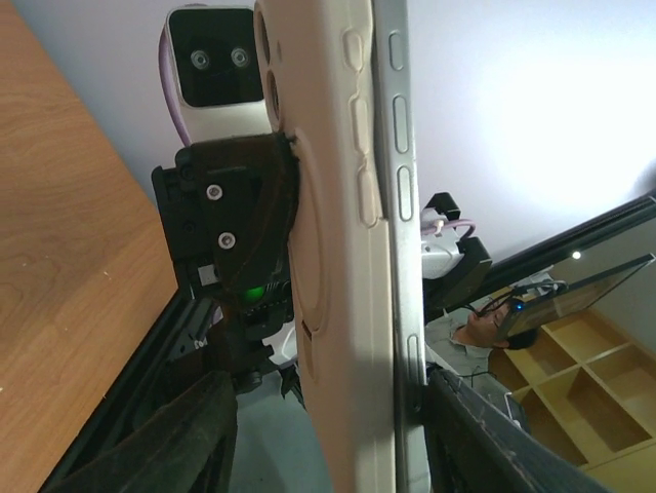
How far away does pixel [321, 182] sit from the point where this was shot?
8.7cm
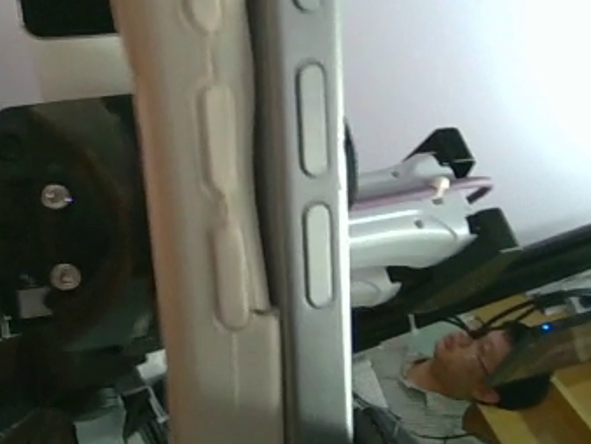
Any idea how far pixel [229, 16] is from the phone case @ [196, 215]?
2.3cm
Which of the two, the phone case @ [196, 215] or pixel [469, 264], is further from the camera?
pixel [469, 264]
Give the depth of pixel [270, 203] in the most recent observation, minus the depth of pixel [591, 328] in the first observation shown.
-366.2cm
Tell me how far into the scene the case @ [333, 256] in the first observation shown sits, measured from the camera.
8.8cm
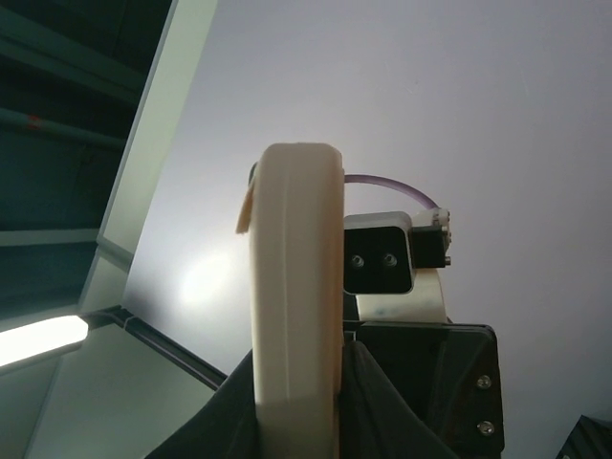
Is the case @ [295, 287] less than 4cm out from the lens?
no
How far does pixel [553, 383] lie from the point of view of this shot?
59.6cm
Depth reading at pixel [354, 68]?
69.5cm
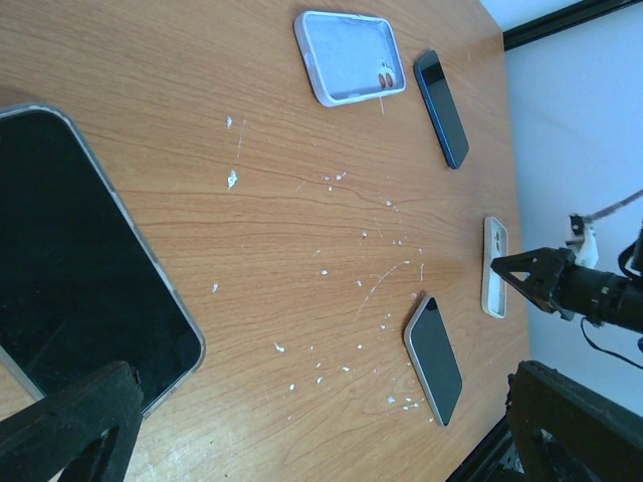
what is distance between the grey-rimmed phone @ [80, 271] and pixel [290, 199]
15.5cm
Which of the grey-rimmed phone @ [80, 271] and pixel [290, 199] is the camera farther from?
pixel [290, 199]
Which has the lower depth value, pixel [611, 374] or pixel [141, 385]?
pixel [141, 385]
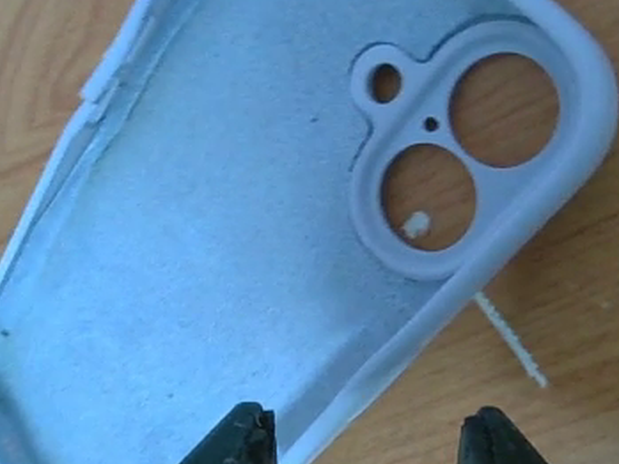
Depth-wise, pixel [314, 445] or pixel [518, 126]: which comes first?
pixel [518, 126]
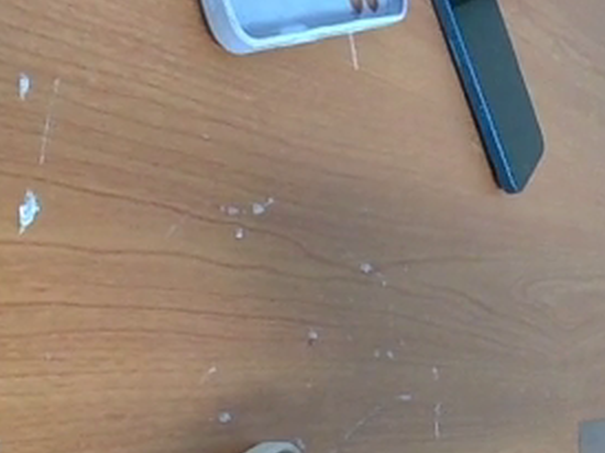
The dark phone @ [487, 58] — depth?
54.0cm
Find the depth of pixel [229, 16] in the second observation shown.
7.3cm
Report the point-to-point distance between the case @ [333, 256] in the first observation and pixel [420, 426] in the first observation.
4.3cm
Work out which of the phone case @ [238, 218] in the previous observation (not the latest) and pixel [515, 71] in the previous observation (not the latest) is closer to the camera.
pixel [515, 71] in the previous observation (not the latest)
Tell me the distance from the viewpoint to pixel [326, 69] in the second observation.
7.7cm
